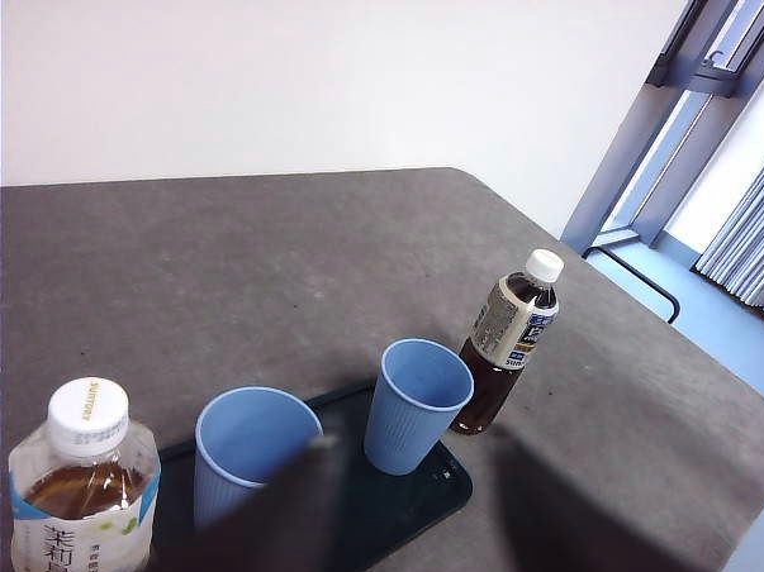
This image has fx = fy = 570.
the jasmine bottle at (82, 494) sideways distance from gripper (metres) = left by 0.145
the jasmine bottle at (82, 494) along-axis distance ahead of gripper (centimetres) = 10.1
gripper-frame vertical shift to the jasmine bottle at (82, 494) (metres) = down by 0.094
